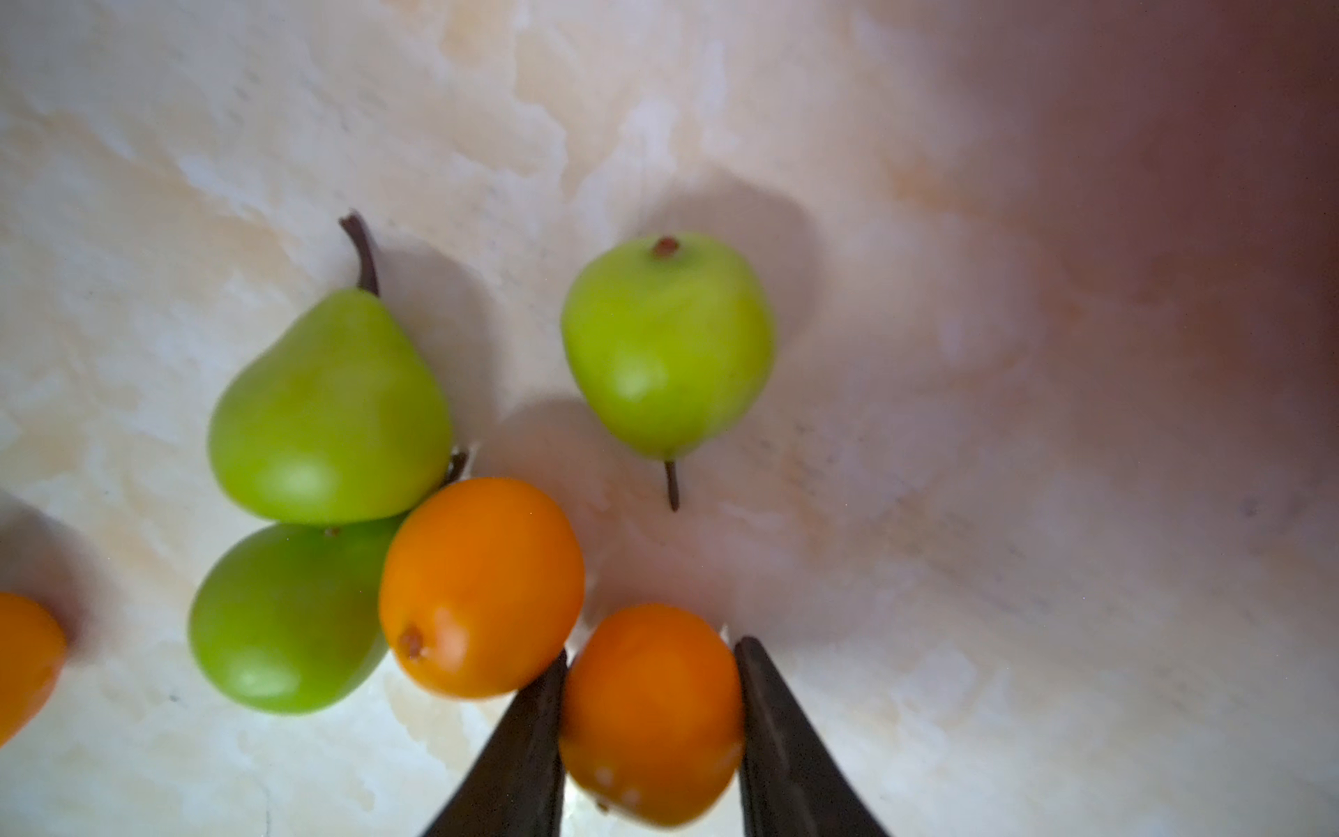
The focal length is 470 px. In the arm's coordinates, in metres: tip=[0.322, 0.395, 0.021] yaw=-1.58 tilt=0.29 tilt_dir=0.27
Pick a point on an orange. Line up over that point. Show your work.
Orange: at (653, 713)
Spot straight below the gripper: (649, 667)
Gap right in the image ≈ 0.002 m
Gap up in the image ≈ 0.009 m, ignoring height (the point only appears below the landing spot because of the viewpoint)
Image right, in the arm's axes = (cos(yaw), sin(yaw)) = (cos(-1.58), sin(-1.58)) = (-0.009, -1.000)
Image up, in the arm's axes = (-sin(yaw), cos(yaw)) = (1.000, -0.009)
Move = gap right * image right + gap up * image up = 0.002 * (-0.009, -1.000) + 0.009 * (1.000, -0.009) = (0.009, -0.002) m
Target = tip + move = (0.322, 0.395) + (0.009, -0.002) = (0.331, 0.393) m
Length of the move = sqrt(0.009^2 + (-0.002)^2) = 0.009 m
Lined up before moving (within 0.02 m)? 0.009 < 0.02, so yes
